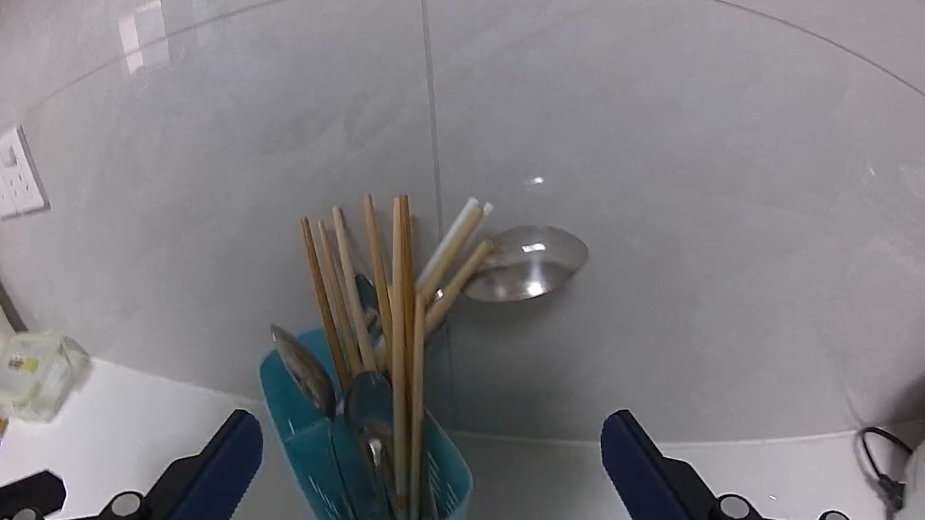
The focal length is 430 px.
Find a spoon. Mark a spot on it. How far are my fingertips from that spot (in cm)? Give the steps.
Where the fingertips would meet: pixel (439, 415), depth ≈ 12.9 cm
Spoon: pixel (530, 262), depth ≈ 18.1 cm
Forward = object depth - fingertip depth = 18.1 - 12.9 = 5.2 cm
Right of the fingertips ≈ 4.0 cm
Down from the fingertips ≈ -5.2 cm
Total distance = √(forward² + right² + down²) = √(5.2² + 4.0² + (-5.2)²) = 8.4 cm
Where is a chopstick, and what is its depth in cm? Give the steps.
Position in the image: (307, 234)
Edges: (303, 219), (344, 387)
Apparent span = √((344 - 303)² + (387 - 219)²) = 173 px
Actual span ≈ 10.1 cm
Distance = focal length × actual span / apparent span = 430 × 10.1 / 173 = 25.1 cm
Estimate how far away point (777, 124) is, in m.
0.148
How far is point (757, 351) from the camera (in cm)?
24.1
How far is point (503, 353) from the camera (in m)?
0.286
